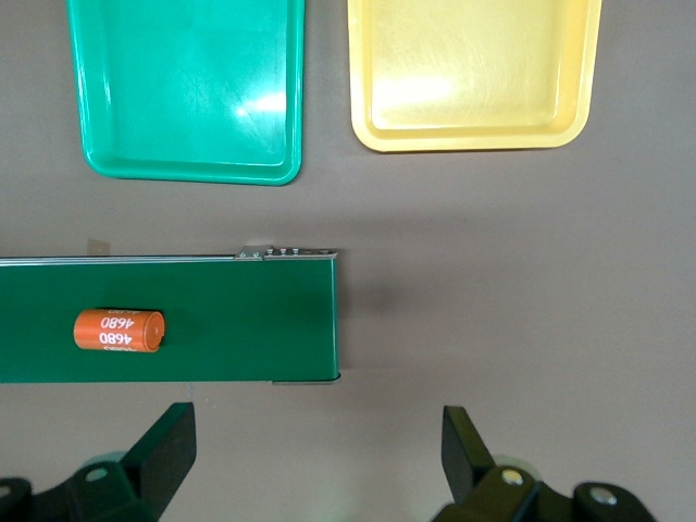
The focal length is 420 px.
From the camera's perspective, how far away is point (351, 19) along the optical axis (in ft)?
1.490

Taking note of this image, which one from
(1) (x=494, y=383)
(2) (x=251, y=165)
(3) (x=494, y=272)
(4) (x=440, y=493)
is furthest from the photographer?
(4) (x=440, y=493)

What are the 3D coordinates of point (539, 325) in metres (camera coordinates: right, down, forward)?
(0.251, 0.083, 0.556)

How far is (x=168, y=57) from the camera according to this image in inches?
18.88

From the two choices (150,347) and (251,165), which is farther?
(251,165)

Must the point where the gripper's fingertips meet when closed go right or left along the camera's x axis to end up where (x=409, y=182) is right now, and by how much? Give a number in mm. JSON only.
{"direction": "right", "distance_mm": 82}

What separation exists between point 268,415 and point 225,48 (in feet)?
1.566

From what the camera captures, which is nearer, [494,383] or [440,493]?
[494,383]

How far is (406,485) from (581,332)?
13.14 inches

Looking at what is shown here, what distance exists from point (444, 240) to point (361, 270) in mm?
111

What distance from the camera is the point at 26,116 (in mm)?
498

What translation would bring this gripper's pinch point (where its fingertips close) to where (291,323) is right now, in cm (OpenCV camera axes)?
(-5.7, 1.1, 32.6)

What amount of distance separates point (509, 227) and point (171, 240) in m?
0.427

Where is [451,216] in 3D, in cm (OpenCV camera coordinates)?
(12.5, -5.7, 52.2)

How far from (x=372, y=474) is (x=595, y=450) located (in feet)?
1.065

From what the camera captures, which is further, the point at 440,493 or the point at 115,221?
the point at 440,493

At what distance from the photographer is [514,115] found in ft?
1.615

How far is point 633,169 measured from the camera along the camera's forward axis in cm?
50.5

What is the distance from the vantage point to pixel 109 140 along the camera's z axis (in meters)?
0.501

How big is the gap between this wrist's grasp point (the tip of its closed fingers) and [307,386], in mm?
437

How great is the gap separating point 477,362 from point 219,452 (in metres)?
0.394

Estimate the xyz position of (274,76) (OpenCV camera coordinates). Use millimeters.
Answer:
(-88, -215, 483)

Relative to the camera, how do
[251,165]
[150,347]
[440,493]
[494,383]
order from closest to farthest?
[150,347] < [251,165] < [494,383] < [440,493]

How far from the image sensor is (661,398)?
0.581 meters

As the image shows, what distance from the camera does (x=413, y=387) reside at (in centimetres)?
58.0

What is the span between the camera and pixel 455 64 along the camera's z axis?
47.9 centimetres

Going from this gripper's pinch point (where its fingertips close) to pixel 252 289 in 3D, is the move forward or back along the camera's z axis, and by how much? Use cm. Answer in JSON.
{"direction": "forward", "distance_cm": 31.5}
